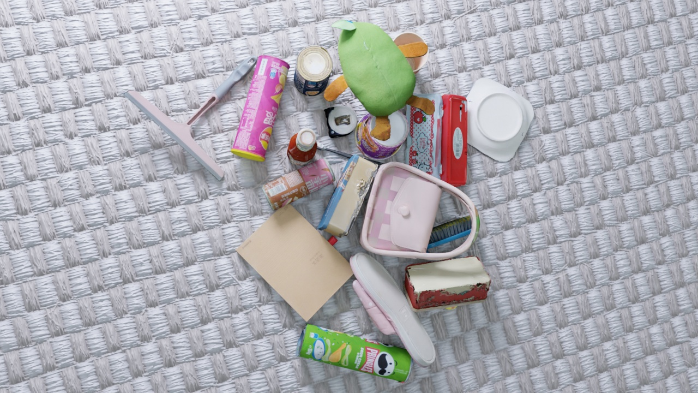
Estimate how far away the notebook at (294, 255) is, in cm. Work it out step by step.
Edges: (261, 225), (332, 296)
True span across the line of sight ≈ 20.9 cm
Span in the image = √((332 − 261)² + (296 − 225)²) = 100 px
Focal length ≈ 500 px
Depth = focal length × true span ÷ span in the image = 500 × 20.9 ÷ 100 = 104.5 cm
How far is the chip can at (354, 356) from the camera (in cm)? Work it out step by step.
Edges: (299, 339), (411, 367)
True span across the line of sight ≈ 24.0 cm
Span in the image = √((411 − 299)² + (367 − 339)²) = 115 px
Depth = focal length × true span ÷ span in the image = 500 × 24.0 ÷ 115 = 104.3 cm
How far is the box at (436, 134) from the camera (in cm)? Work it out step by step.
Edges: (453, 94), (453, 185)
True span across the line of sight ≈ 20.1 cm
Span in the image = 185 − 94 = 91 px
Depth = focal length × true span ÷ span in the image = 500 × 20.1 ÷ 91 = 110.4 cm
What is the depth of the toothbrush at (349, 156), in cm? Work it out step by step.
Edges: (317, 147), (380, 164)
True span across the line of sight ≈ 14.3 cm
Span in the image = √((380 − 317)² + (164 − 147)²) = 65 px
Depth = focal length × true span ÷ span in the image = 500 × 14.3 ÷ 65 = 110.0 cm
